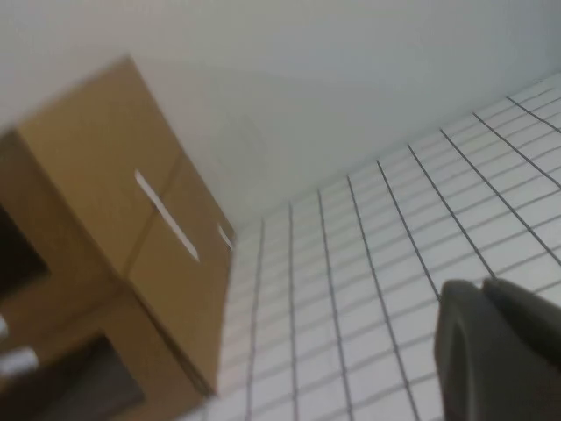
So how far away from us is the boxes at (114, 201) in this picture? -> approximately 0.524 metres
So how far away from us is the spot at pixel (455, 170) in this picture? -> approximately 0.637 metres
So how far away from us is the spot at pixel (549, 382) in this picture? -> approximately 0.065 metres
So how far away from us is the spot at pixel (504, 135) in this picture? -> approximately 0.653 metres
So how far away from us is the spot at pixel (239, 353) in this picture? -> approximately 0.553 metres
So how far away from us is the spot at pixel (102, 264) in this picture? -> approximately 0.467 metres
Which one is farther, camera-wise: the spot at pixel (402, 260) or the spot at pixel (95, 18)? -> the spot at pixel (95, 18)
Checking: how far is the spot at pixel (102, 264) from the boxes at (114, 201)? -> approximately 0.081 metres
